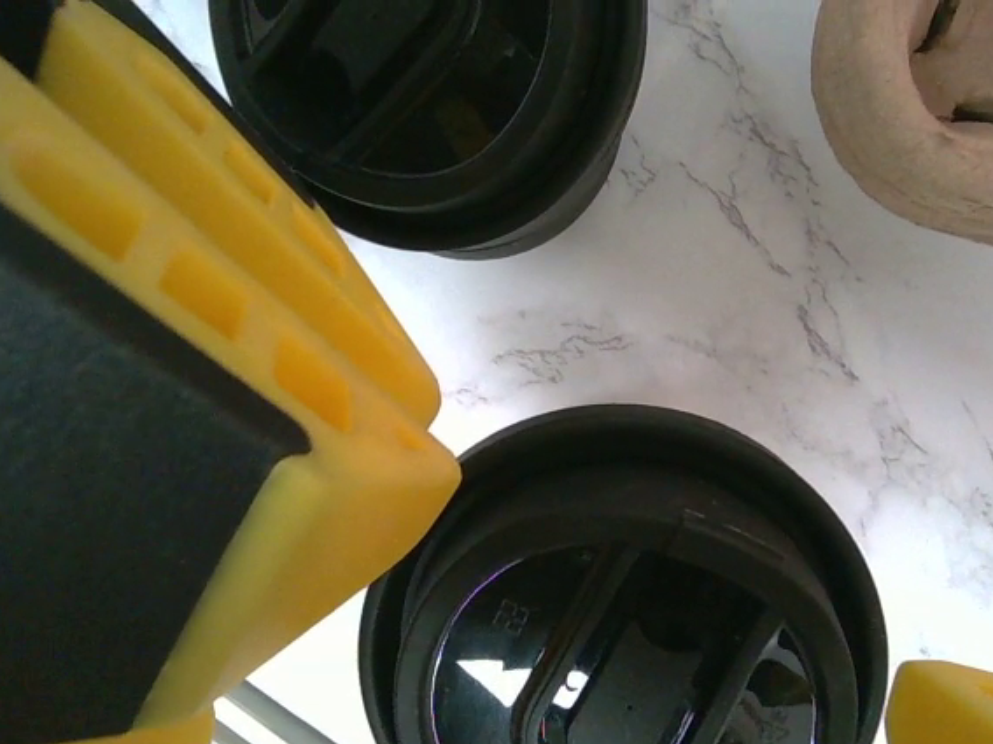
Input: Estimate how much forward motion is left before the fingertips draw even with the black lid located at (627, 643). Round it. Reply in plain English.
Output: Looking down the gripper's axis, the fingertips are behind the black lid located at (627, 643) by 1 centimeter.
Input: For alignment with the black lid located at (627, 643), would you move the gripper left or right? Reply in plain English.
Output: To center on the black lid located at (627, 643), the arm must translate right.
